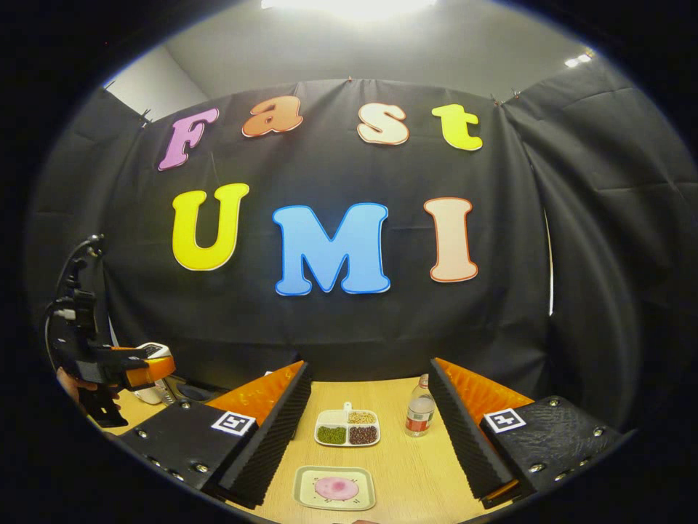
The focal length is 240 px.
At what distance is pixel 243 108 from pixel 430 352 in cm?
127.4

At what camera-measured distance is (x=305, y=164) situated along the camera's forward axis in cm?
68.0

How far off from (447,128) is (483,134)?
0.164 m

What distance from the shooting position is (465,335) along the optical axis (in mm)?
683

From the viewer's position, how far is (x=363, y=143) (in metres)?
0.687

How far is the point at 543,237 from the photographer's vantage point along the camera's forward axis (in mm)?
617

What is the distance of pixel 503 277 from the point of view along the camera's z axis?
662 millimetres

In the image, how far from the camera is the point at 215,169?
672 mm

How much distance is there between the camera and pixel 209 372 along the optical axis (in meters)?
0.644

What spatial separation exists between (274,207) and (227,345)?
0.539 meters

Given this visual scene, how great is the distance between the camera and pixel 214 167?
2.205 ft

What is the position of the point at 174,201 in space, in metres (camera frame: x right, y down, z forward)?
(-0.659, -0.259, 0.663)

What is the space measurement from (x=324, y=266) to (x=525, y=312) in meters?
0.713

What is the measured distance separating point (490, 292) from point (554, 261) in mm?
290

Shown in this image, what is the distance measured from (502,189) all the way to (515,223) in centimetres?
14.9

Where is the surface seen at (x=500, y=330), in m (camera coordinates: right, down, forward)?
(0.526, 0.273, 0.655)

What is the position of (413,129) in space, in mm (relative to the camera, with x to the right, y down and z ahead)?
(223, -551, 695)

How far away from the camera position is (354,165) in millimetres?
684
